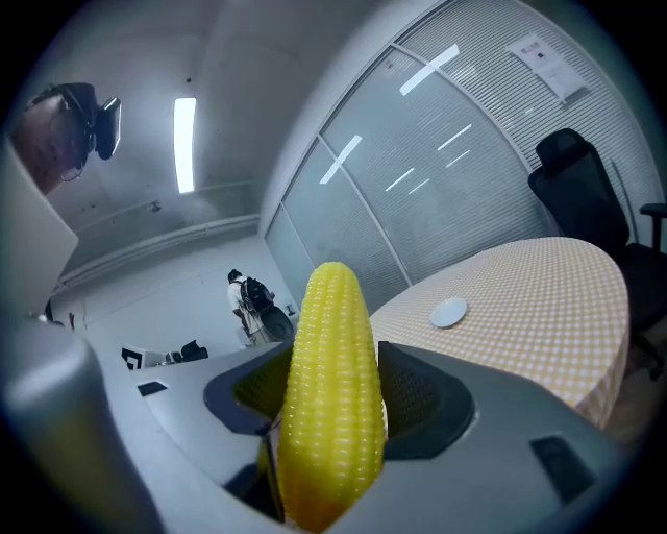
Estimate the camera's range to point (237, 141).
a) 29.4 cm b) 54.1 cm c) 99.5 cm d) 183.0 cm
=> d) 183.0 cm
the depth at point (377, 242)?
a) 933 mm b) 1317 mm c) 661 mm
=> b) 1317 mm
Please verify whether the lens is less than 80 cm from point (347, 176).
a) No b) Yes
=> a) No
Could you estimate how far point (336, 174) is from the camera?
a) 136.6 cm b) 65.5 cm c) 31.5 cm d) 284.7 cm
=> a) 136.6 cm
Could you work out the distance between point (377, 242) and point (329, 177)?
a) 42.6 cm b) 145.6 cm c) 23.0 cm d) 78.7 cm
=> d) 78.7 cm
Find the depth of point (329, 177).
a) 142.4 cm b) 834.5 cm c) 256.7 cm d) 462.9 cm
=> a) 142.4 cm
